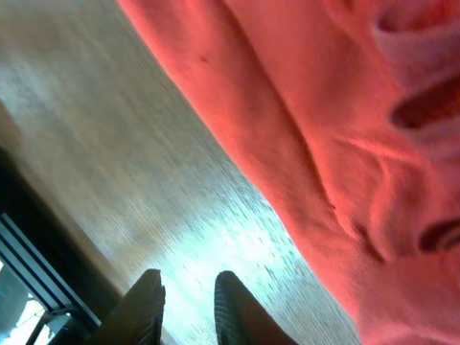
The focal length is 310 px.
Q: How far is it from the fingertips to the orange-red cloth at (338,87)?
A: roughly 0.078m
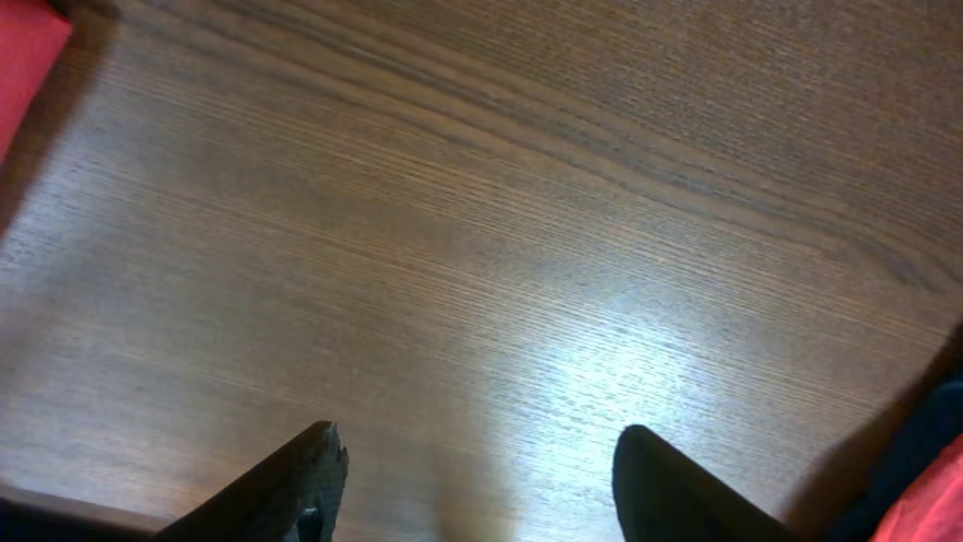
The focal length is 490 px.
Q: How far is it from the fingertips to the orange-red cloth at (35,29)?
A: roughly 0.251m
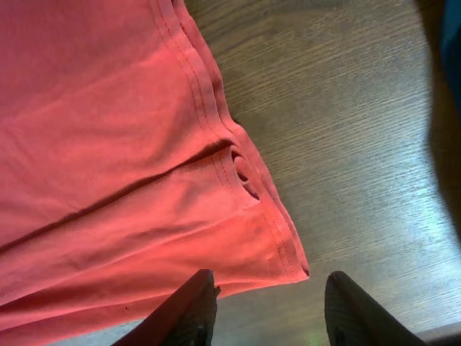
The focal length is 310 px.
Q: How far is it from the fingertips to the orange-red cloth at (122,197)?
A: roughly 0.191m
